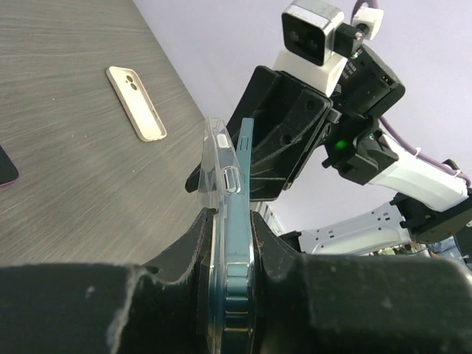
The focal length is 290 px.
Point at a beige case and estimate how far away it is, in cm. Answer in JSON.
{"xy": [136, 103], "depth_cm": 55.6}
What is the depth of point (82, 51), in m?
0.49
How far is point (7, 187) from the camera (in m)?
0.30
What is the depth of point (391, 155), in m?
0.35
